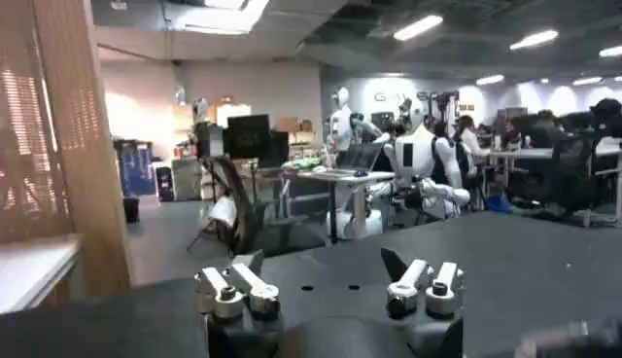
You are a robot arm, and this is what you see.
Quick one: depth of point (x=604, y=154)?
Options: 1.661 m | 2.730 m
2.730 m
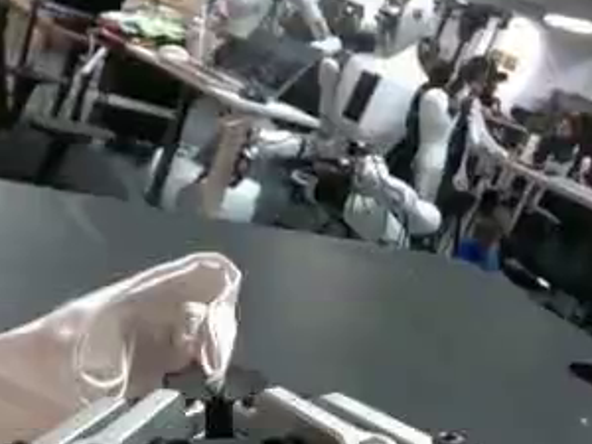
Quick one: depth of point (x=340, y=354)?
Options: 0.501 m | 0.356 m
0.501 m
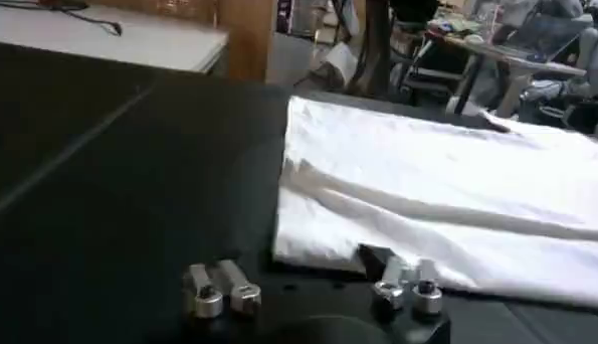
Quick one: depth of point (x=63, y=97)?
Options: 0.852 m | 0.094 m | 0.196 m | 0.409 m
0.409 m
